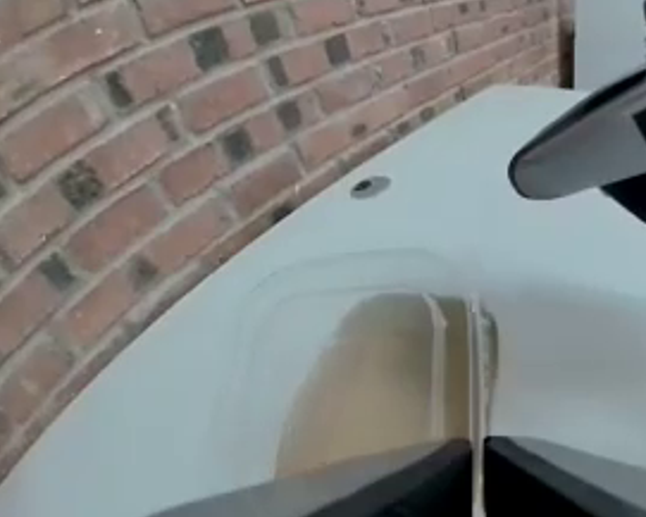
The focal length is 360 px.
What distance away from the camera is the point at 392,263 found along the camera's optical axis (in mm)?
363

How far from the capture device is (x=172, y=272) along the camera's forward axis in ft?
1.51

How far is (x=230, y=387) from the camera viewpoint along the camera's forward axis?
32.8 cm

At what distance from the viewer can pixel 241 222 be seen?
0.50 m

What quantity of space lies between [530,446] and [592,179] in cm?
11.8

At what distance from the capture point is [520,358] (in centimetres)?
22.6

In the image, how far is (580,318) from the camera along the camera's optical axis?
22.4cm

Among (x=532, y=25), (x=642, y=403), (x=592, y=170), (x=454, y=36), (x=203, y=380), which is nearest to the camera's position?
(x=592, y=170)

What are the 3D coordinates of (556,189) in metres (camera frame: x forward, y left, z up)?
(0.139, -0.104, 0.034)

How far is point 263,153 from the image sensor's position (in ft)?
1.61

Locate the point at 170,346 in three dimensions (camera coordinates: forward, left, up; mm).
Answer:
(405, 167, -91)

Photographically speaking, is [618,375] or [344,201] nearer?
[618,375]

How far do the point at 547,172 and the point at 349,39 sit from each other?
47.3cm

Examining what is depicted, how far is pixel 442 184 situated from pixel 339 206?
139 mm

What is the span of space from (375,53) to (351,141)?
5.85 inches

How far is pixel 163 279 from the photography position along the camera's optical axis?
456 mm

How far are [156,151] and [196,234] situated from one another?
10.7 centimetres

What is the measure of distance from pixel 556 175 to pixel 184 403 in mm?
350

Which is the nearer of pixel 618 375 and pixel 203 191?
pixel 618 375

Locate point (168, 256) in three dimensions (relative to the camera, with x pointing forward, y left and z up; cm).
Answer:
(45.2, 18.4, 0.3)

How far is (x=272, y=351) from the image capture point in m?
0.34

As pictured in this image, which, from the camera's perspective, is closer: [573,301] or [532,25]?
[573,301]

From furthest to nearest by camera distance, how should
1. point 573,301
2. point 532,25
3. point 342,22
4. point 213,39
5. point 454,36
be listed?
point 532,25 > point 454,36 > point 342,22 > point 213,39 > point 573,301
